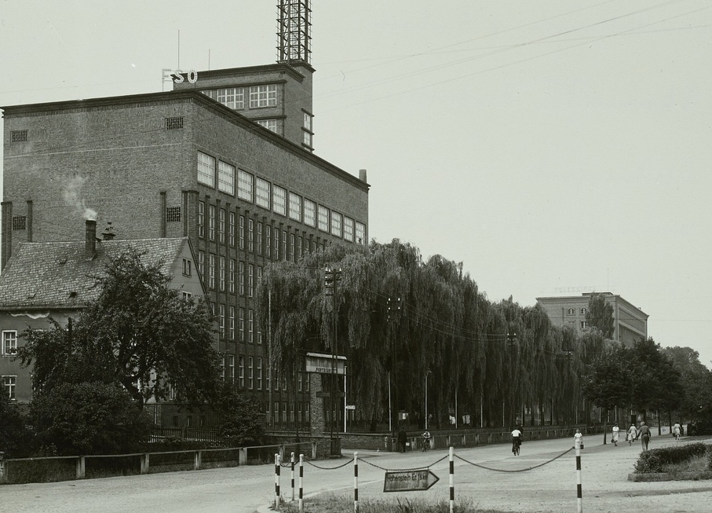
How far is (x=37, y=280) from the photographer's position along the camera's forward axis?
5852 centimetres

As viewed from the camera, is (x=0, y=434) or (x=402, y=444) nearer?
(x=0, y=434)

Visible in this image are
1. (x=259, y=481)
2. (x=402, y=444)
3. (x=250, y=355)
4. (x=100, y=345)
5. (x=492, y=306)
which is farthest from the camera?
(x=250, y=355)

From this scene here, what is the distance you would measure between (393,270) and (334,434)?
9.37 meters

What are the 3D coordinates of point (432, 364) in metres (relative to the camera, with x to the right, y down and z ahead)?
(4.35, 6.08, 58.56)

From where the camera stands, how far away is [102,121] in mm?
72250

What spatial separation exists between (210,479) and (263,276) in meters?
25.0

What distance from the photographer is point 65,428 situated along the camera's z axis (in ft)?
117

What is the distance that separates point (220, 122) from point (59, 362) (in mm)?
35314

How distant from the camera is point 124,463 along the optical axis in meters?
36.1

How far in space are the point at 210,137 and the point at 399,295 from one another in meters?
25.1

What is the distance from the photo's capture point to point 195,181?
70.8 m

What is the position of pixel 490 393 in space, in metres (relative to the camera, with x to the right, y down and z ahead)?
(8.52, 8.67, 65.70)

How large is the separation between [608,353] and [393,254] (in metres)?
27.5

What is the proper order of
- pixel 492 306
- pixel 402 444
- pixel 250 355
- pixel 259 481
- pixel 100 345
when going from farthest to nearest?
pixel 250 355 → pixel 492 306 → pixel 402 444 → pixel 100 345 → pixel 259 481

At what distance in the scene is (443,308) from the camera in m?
58.2

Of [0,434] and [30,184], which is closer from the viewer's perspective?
[0,434]

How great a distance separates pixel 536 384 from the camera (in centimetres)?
7420

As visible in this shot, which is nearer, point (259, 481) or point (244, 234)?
point (259, 481)

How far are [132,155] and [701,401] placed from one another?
42.4 metres

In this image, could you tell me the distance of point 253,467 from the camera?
40.1m

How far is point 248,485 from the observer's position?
29.2 m

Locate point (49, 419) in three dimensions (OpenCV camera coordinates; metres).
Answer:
(-10.73, 5.69, 36.33)
